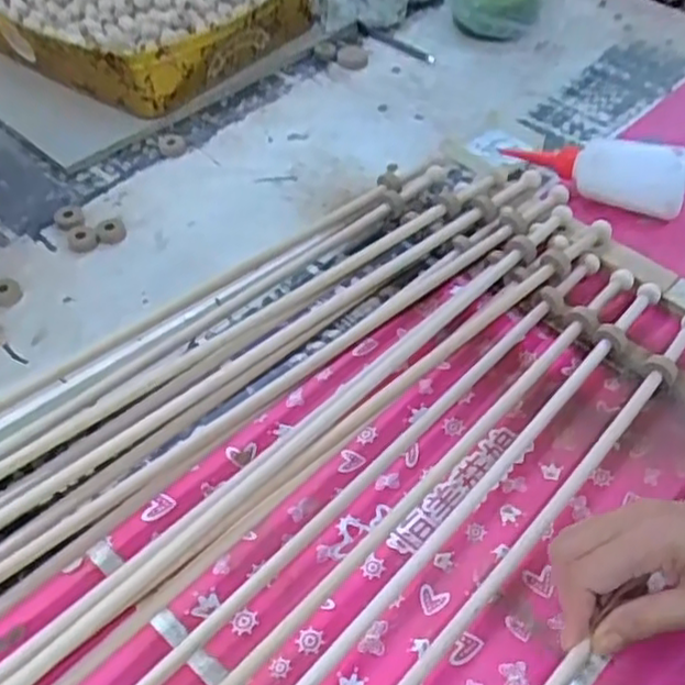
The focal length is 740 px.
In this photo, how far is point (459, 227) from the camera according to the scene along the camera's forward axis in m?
0.653

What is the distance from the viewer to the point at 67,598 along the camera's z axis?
476 millimetres

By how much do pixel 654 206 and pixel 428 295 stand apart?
0.231m

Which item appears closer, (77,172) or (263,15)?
(77,172)

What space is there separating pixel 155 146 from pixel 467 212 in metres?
0.343

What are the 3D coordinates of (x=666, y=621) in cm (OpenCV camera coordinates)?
(17.4, 14.9, 37.2)

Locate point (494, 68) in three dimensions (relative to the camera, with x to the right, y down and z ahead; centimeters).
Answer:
(17.5, -31.0, 86.4)

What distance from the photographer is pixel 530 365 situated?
0.569 metres

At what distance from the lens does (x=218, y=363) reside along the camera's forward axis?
581mm

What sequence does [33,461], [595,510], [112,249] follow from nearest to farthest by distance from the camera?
[595,510]
[33,461]
[112,249]

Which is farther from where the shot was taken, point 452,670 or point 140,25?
point 140,25

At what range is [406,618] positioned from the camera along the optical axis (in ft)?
1.459

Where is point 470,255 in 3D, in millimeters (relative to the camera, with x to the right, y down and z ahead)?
(109, -73, 629)

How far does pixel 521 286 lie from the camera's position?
1.913 feet

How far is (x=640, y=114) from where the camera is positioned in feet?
2.591

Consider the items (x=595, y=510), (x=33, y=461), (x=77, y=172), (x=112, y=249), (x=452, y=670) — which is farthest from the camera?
(x=77, y=172)

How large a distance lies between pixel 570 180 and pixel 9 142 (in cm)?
56.5

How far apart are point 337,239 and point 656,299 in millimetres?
279

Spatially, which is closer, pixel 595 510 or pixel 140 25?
pixel 595 510

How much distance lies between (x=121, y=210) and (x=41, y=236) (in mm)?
73

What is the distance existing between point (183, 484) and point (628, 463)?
1.025ft

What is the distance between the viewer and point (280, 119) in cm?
82.3

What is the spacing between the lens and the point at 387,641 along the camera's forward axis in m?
0.436
